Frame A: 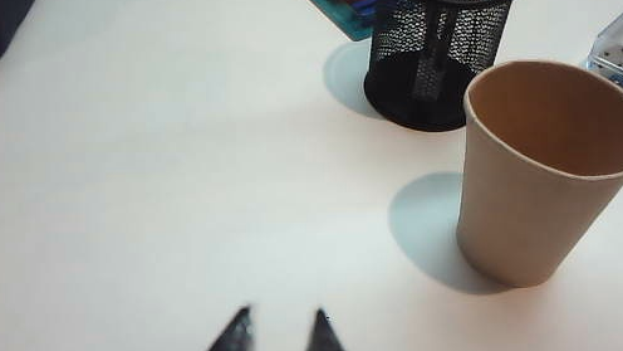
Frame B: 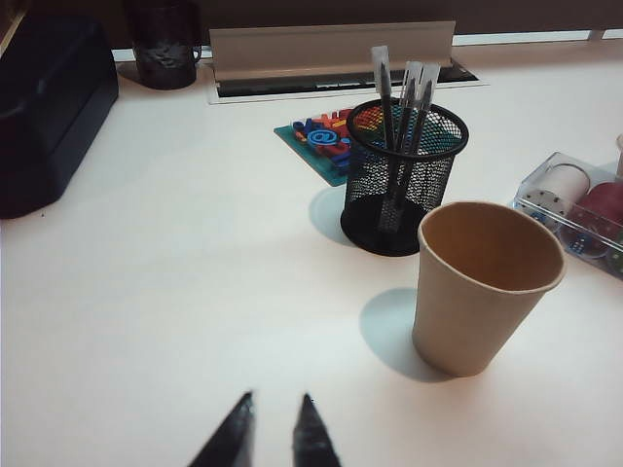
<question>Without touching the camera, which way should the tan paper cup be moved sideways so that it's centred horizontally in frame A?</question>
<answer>left</answer>
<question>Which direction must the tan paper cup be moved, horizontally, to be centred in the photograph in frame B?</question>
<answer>left</answer>
